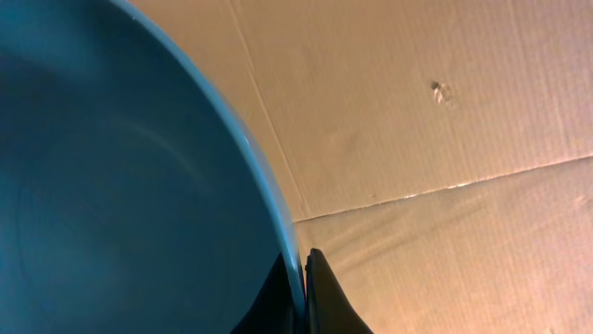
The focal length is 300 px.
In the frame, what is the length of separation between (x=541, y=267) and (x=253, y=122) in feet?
1.233

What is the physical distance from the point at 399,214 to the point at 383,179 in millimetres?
50

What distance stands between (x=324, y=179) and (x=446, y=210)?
147mm

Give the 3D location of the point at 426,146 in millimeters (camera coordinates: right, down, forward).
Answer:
(148, -22, 333)

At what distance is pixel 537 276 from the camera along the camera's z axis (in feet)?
1.108

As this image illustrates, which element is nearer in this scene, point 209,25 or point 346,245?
point 209,25

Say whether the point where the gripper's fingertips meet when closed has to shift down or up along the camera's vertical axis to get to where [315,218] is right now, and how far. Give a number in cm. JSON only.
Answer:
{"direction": "down", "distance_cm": 3.7}

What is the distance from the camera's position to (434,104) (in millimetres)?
317

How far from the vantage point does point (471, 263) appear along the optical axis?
35.9cm

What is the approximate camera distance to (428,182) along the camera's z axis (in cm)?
34.5

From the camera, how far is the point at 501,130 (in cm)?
30.4

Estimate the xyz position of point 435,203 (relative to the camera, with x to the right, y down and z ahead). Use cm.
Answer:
(16.6, 4.4, 35.0)

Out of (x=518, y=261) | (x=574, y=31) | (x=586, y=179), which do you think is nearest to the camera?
(x=574, y=31)

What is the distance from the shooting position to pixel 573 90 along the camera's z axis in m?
0.276

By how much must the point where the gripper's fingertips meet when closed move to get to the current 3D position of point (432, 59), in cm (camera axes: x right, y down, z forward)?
(14.1, -14.2, 21.0)

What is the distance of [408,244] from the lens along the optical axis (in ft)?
1.240

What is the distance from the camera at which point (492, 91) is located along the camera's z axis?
296mm

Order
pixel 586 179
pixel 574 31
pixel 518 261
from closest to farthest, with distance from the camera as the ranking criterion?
pixel 574 31
pixel 586 179
pixel 518 261

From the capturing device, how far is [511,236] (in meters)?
0.334

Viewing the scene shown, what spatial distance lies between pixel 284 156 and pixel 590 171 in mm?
318

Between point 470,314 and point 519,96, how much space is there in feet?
0.891

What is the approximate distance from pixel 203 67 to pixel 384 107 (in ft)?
0.766

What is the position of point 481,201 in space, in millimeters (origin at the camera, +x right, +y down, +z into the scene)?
(209, 40, 333)

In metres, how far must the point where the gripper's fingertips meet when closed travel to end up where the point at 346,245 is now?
0.328

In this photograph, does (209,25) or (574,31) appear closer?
(574,31)

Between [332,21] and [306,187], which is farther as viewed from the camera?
[306,187]

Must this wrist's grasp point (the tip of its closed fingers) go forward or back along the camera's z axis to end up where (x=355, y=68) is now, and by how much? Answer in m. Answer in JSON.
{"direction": "forward", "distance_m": 0.236}
